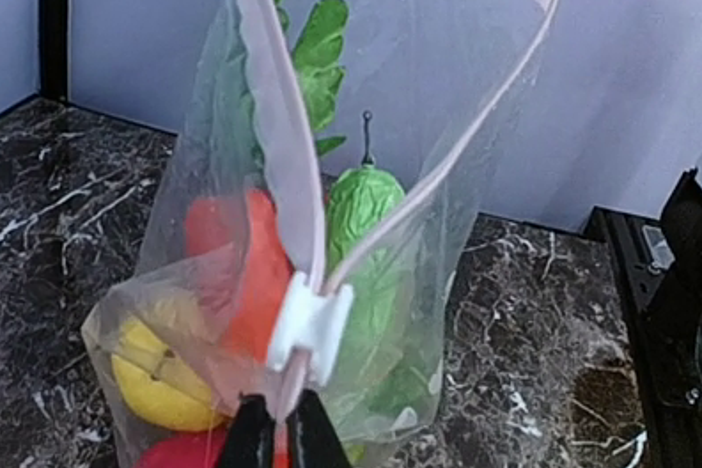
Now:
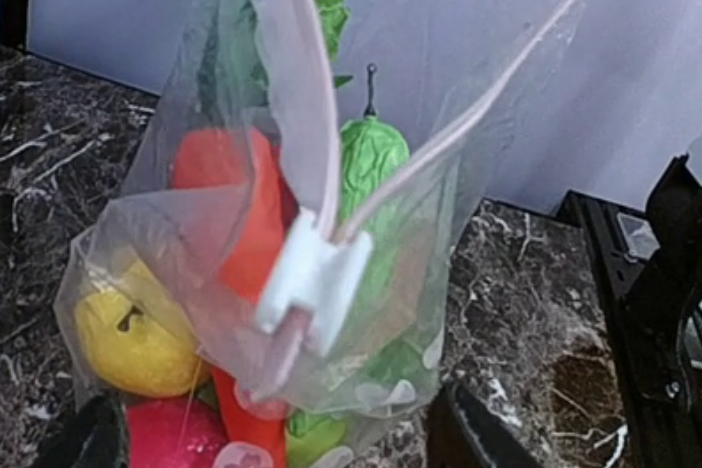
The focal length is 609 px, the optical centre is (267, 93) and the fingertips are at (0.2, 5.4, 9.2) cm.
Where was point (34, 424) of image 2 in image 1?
[86, 446]
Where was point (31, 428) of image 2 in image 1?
[83, 449]
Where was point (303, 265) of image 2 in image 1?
[299, 317]
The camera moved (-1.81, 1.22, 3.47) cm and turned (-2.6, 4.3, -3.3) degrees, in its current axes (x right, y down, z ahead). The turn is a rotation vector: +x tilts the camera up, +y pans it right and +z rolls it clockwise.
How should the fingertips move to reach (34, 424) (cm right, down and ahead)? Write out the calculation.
Match in image 1: (86, 446)
Lens distortion: too large to triangulate
Depth by eye: about 28.5 cm
Right of the camera: about -12.8 cm
Down from the camera: about 18.3 cm
Offset = (right, down, depth) - fingertips = (-12.8, 18.3, 28.5) - (0.2, 5.4, 9.2) = (-13.0, 12.9, 19.3) cm
Is that point where the fingertips would close? no
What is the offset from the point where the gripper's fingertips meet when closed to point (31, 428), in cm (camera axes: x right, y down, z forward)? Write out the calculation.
Match in image 1: (83, 449)
Lens distortion: too large to triangulate
Depth by eye: about 28.2 cm
Right of the camera: about -13.0 cm
Down from the camera: about 18.4 cm
Offset = (right, down, depth) - fingertips = (-13.0, 18.4, 28.2) - (0.2, 5.4, 9.2) = (-13.2, 13.0, 19.0) cm
Is that point where the fingertips would close? no
